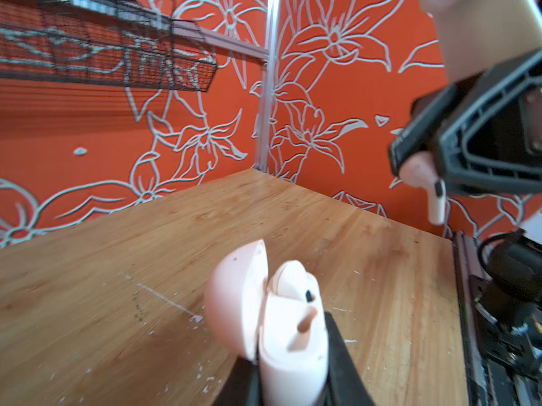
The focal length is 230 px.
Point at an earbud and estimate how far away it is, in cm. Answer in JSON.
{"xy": [289, 285], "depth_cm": 8.1}
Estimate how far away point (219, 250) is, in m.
0.46
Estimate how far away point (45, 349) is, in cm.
26.7
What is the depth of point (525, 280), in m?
0.34
